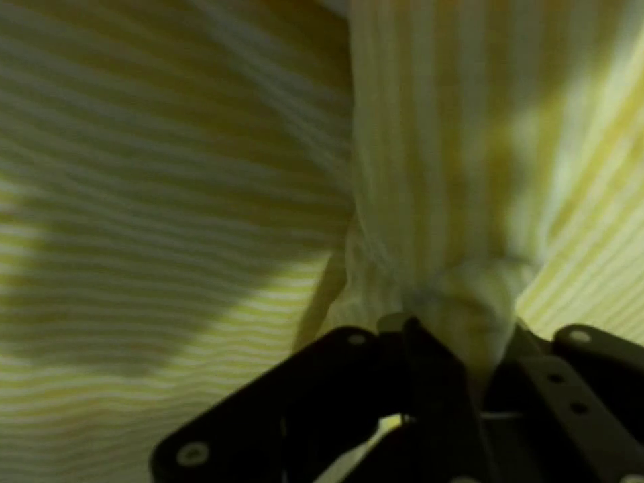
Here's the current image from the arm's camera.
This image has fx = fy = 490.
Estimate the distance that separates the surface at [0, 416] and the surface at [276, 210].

13.4 cm

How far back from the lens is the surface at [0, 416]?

19.7 cm

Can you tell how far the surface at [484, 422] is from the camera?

9.1 cm

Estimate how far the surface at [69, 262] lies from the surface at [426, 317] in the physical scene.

12.3 cm

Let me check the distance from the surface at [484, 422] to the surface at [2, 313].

16.1 cm

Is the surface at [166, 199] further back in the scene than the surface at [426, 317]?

yes

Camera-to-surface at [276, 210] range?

18.5 cm

